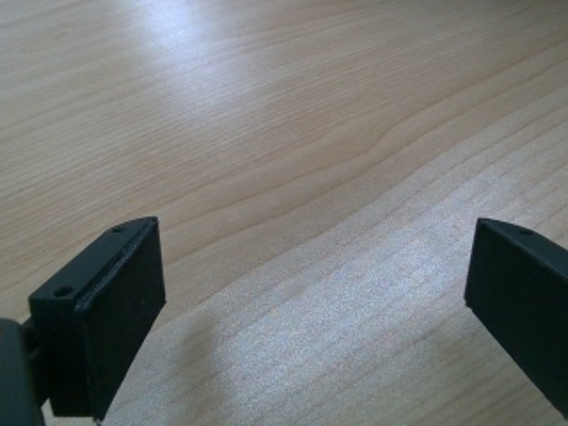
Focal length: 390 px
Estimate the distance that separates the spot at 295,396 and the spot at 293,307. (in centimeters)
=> 2.5 cm
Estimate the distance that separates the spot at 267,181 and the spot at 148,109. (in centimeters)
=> 7.5 cm
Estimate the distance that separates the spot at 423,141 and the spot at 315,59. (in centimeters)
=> 7.3 cm
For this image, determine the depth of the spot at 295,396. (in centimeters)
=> 10.2 cm
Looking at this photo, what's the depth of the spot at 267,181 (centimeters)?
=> 14.7 cm
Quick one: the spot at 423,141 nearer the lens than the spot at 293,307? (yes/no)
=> No
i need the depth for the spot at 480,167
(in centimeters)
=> 14.2 cm
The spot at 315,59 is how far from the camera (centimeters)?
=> 19.0 cm
